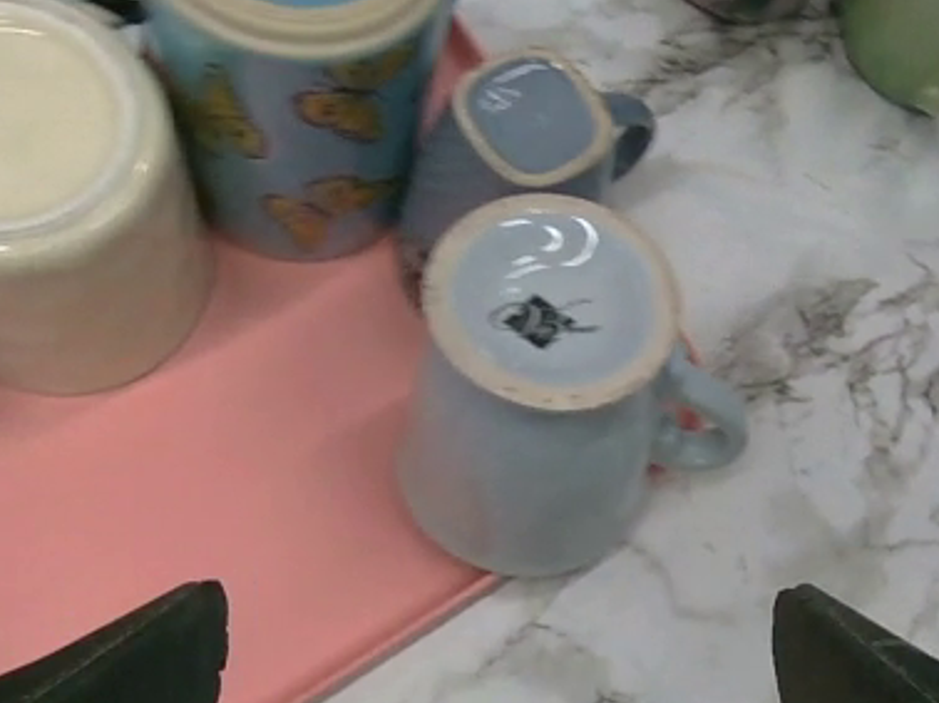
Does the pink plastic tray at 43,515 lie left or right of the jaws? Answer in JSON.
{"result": "left"}

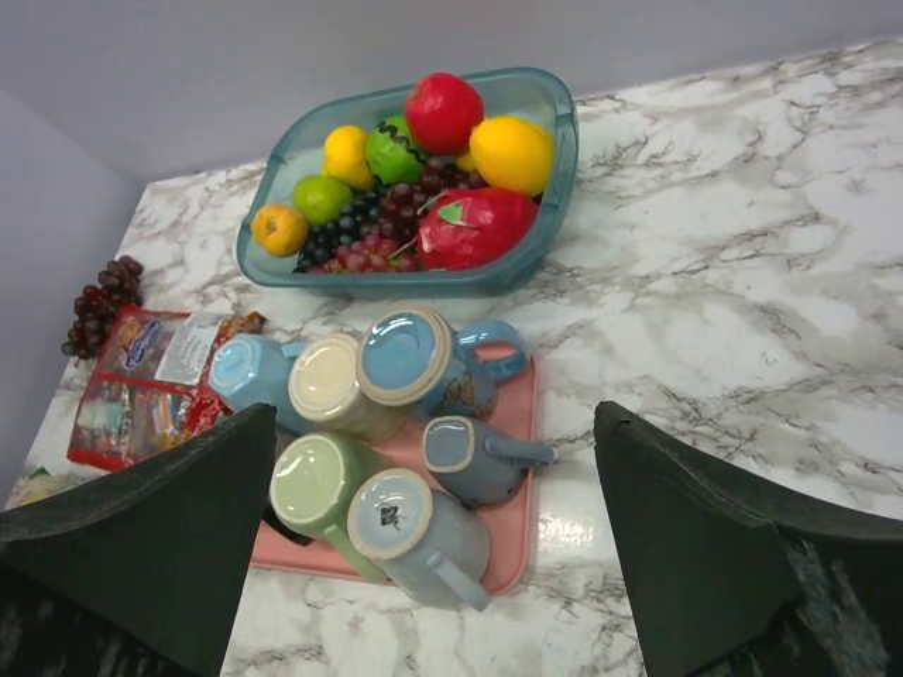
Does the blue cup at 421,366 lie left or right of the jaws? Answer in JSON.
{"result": "left"}

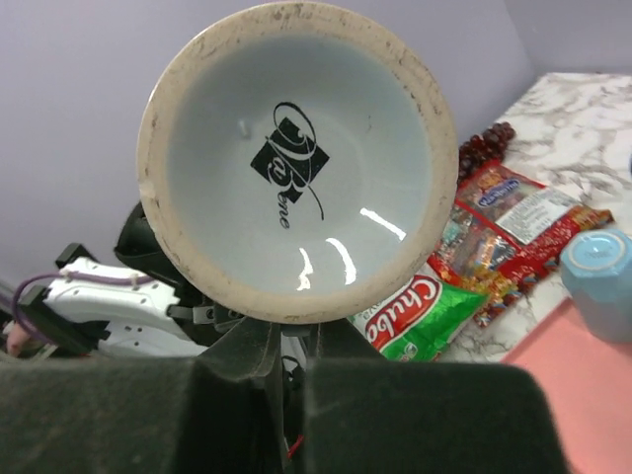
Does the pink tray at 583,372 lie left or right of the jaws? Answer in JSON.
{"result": "right"}

